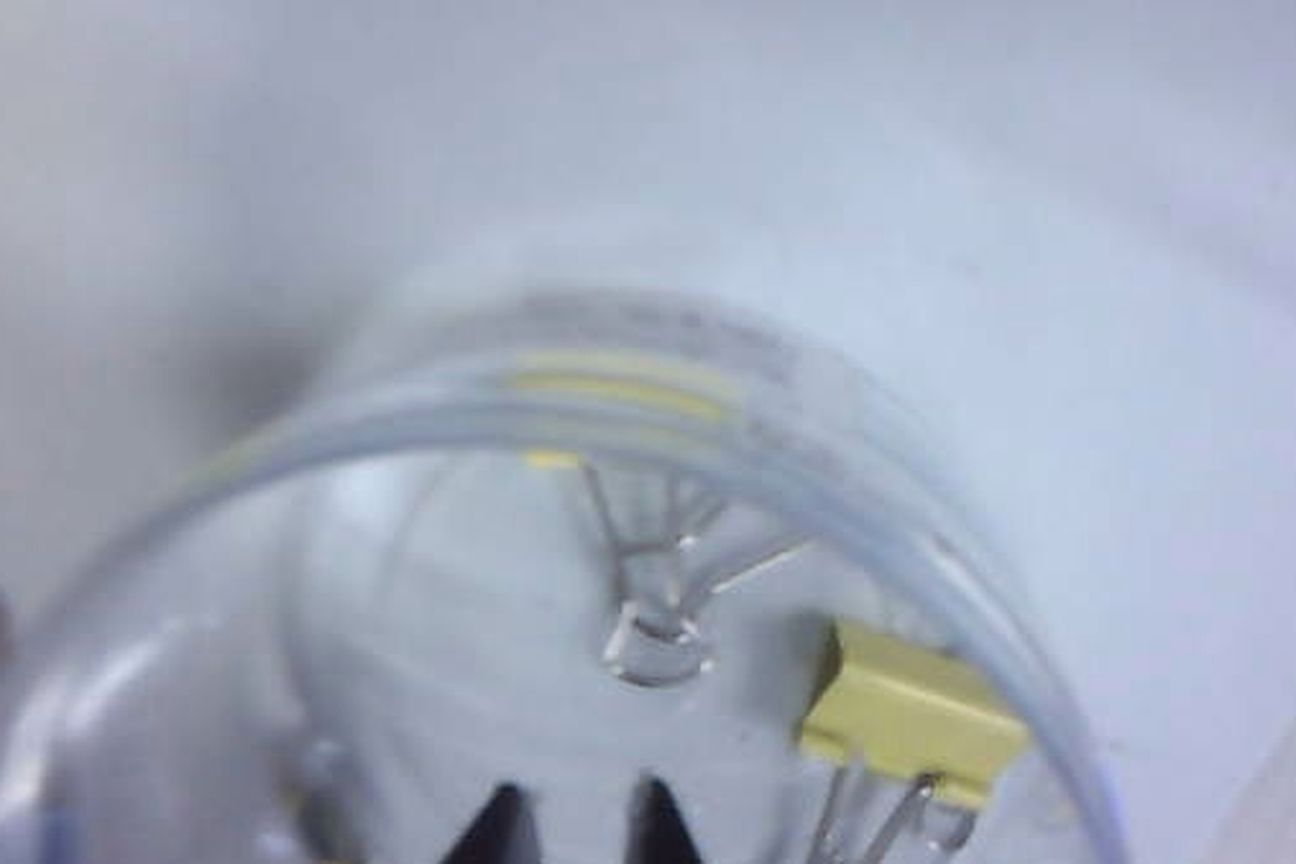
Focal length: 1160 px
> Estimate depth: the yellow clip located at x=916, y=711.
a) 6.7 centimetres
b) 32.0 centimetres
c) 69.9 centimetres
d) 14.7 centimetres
d) 14.7 centimetres
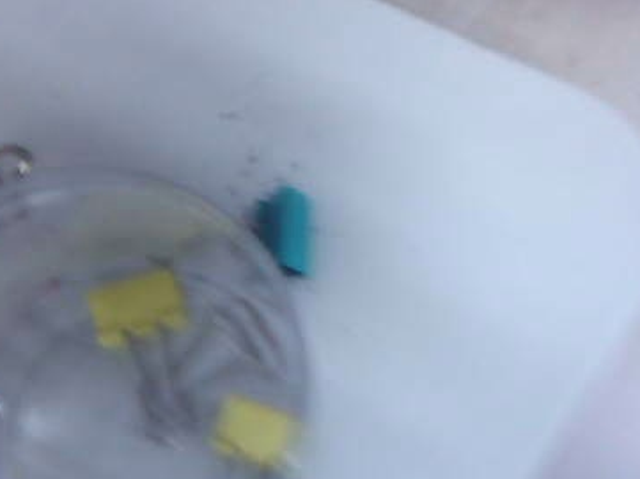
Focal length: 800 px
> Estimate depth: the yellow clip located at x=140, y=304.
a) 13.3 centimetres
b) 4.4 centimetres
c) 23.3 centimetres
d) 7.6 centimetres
c) 23.3 centimetres
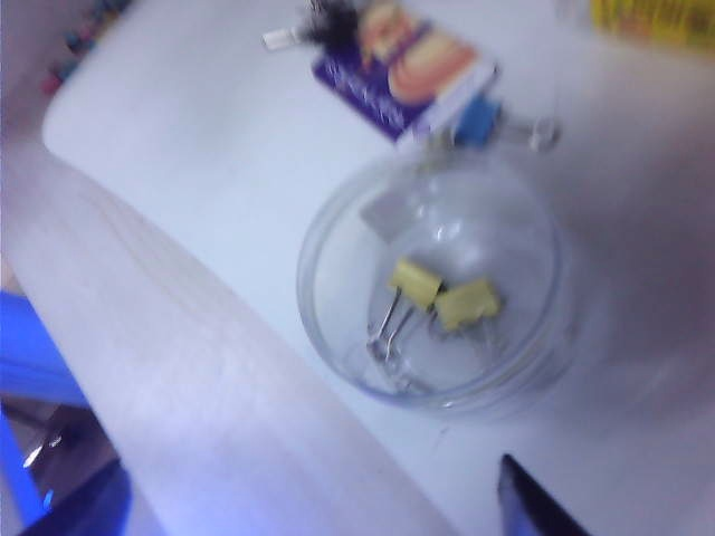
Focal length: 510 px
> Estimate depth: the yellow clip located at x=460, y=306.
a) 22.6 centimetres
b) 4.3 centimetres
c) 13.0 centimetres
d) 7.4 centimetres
a) 22.6 centimetres
